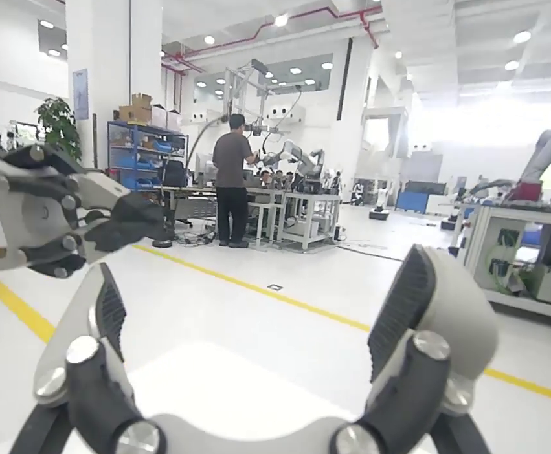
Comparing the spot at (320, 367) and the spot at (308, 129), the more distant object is the spot at (308, 129).
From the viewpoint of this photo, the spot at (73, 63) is 4.27 m away.
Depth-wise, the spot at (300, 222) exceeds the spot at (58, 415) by 4.15 m.
